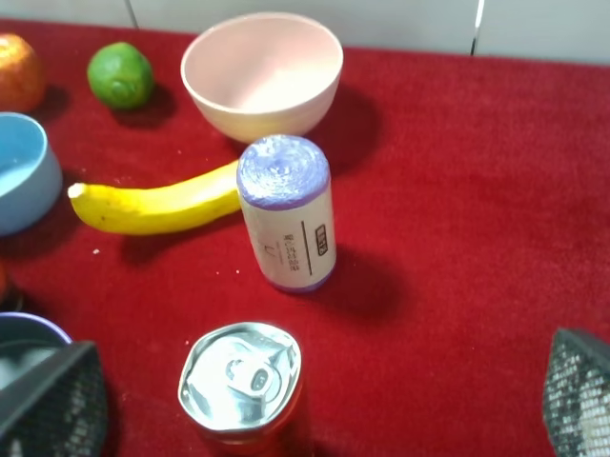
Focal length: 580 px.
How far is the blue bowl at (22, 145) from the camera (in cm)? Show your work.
Physical size ≈ 9.6 cm
Opposite edges: (30, 118), (30, 224)
Size in pixels = 224 - 118 = 106 px
Distance from the camera = focal length × physical size / size in pixels = 580 × 9.6 / 106 = 52.5 cm
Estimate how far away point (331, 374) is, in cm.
42.1
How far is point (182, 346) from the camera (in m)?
0.442
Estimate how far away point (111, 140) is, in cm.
58.6
